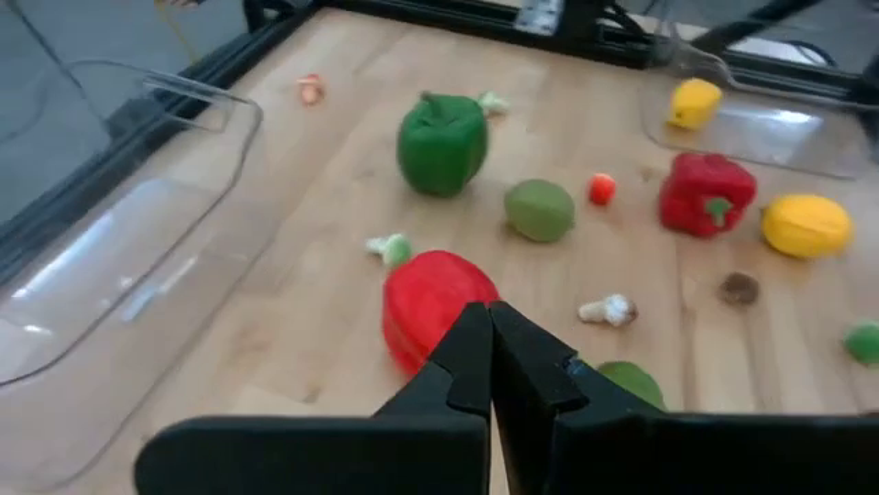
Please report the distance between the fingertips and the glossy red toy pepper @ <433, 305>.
approx 150 millimetres
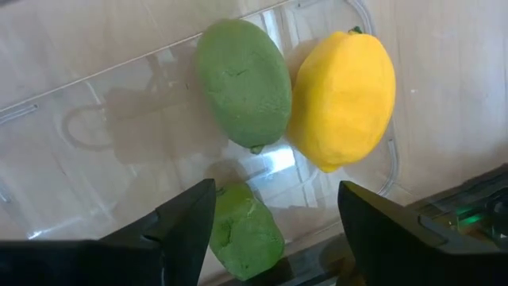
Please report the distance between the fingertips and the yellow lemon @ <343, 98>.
approx 50 millimetres
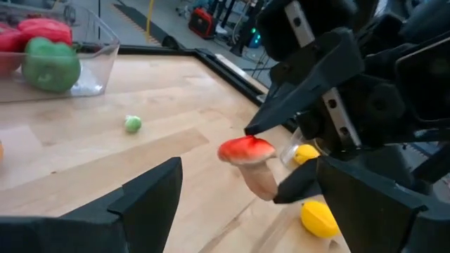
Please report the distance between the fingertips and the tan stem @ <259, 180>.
approx 9 millimetres
